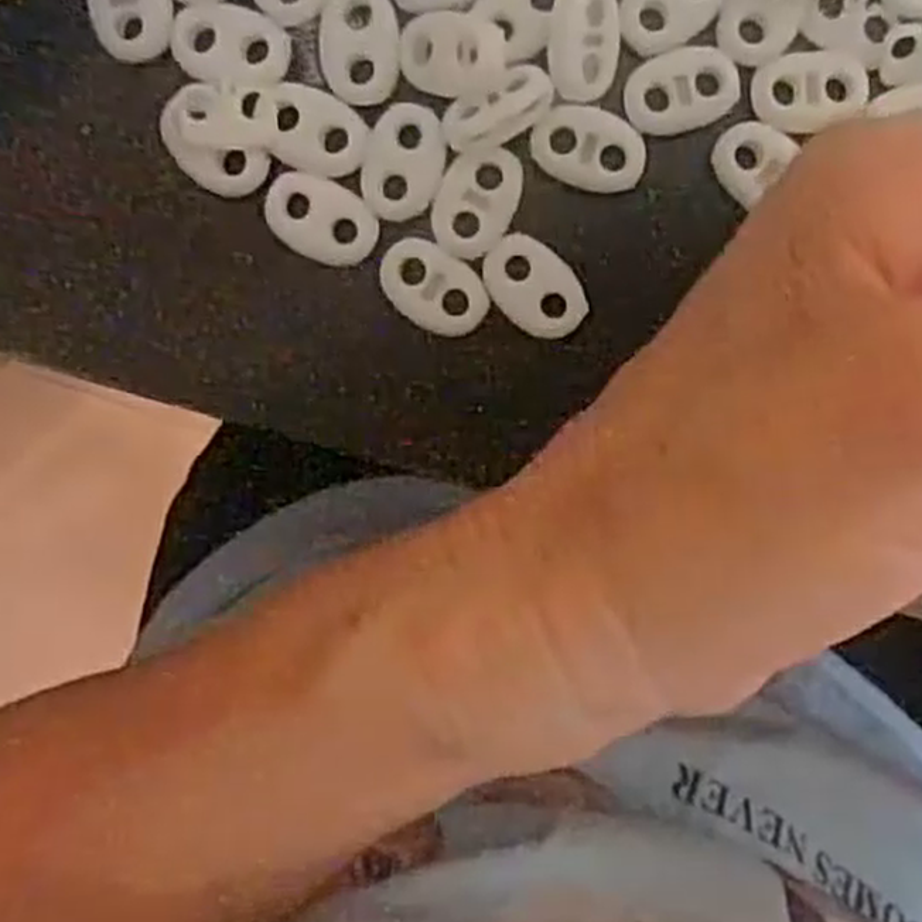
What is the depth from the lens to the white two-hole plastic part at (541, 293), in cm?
21.5
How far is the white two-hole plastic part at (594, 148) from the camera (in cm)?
21.4
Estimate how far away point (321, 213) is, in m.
0.21
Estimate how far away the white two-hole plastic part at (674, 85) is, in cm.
21.4
